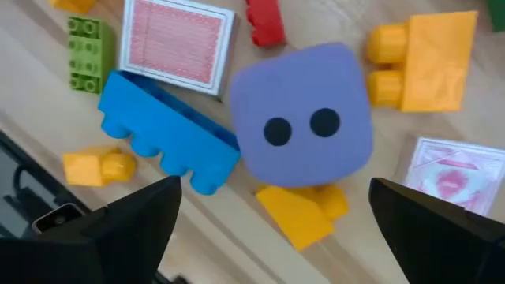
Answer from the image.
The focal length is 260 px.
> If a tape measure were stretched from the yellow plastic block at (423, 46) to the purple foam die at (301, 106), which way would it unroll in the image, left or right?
Left.
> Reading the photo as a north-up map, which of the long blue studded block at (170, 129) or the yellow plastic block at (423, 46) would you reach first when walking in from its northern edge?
The yellow plastic block.
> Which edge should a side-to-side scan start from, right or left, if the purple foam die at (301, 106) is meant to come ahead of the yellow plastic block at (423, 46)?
Left.
